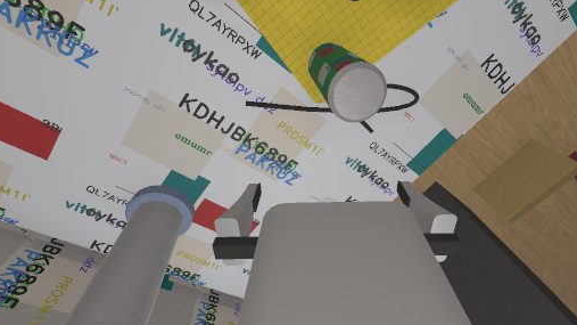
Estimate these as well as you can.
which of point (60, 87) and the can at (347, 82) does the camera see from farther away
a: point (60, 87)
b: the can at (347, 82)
a
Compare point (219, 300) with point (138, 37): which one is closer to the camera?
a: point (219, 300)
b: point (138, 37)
b
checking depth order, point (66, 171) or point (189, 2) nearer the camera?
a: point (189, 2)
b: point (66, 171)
a
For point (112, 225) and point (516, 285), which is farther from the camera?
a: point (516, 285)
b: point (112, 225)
a
